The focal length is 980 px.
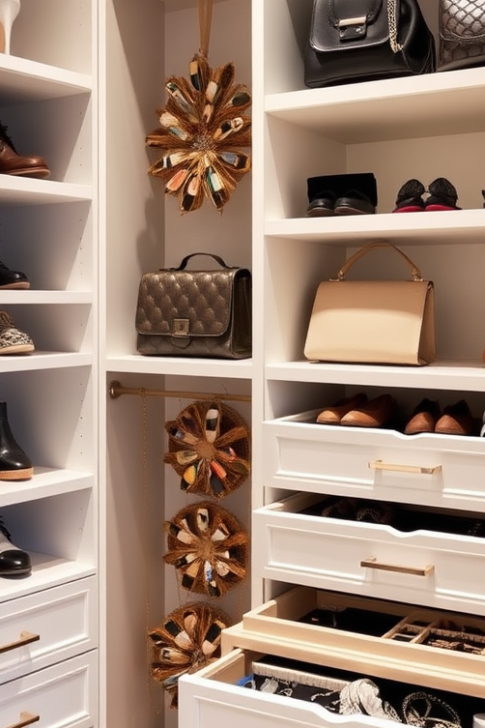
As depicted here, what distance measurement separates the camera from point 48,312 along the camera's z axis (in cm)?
235

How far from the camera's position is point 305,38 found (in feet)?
7.31

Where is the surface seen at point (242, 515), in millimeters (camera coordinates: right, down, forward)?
(-3, 394, 2550)

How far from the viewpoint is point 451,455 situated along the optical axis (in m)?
1.86

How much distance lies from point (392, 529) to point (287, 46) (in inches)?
41.5

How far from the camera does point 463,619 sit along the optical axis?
6.91 feet

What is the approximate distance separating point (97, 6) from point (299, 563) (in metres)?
1.34

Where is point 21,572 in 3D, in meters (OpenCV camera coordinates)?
(-0.48, 0.45, 2.09)

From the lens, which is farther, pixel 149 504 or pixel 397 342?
pixel 149 504

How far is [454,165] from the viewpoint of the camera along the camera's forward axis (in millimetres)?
2301

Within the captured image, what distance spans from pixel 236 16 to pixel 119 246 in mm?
697

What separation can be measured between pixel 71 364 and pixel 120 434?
0.83 feet

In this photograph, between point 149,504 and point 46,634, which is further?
point 149,504

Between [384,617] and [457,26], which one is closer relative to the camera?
[457,26]

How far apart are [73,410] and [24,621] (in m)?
0.50

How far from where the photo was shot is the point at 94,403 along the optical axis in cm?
228

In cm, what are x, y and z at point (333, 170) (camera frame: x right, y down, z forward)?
(22, -47, 240)

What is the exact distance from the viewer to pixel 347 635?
1.93m

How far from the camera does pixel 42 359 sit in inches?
84.5

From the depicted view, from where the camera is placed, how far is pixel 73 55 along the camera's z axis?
89.9 inches

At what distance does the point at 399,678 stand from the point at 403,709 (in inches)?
4.0
